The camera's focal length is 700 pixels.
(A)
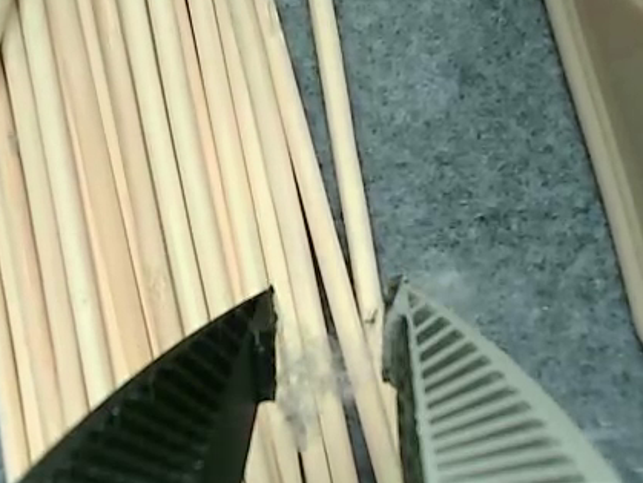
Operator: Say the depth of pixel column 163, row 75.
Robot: 143 millimetres
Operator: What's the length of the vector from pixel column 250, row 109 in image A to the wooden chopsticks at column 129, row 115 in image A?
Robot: 25 millimetres
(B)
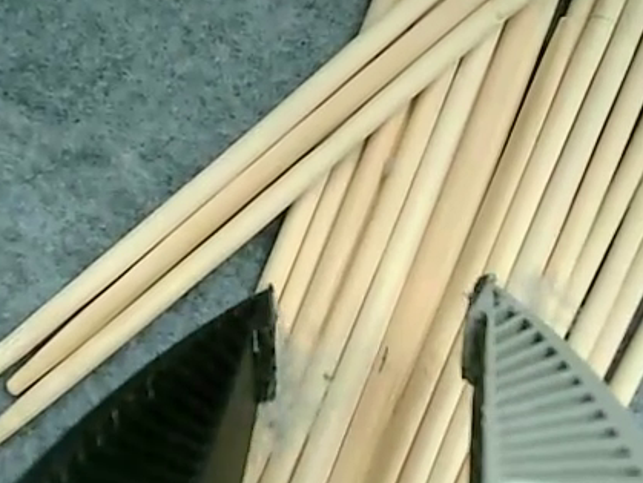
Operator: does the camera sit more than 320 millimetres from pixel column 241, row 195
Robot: nope
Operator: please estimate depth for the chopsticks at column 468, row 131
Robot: 143 millimetres
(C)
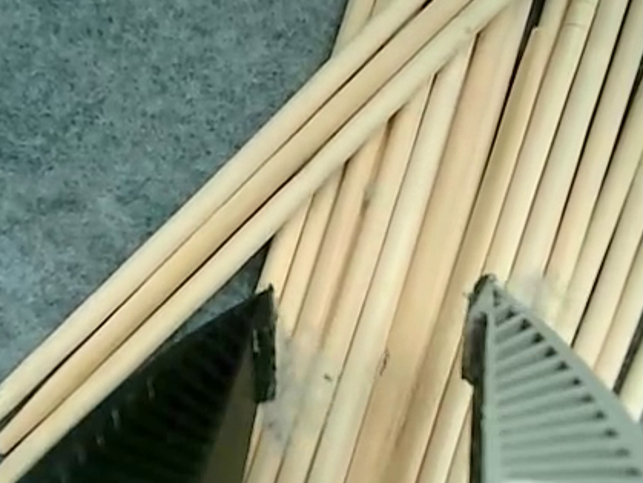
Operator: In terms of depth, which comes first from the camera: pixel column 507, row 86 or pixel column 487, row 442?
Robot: pixel column 487, row 442
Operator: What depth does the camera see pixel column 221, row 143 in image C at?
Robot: 144 millimetres
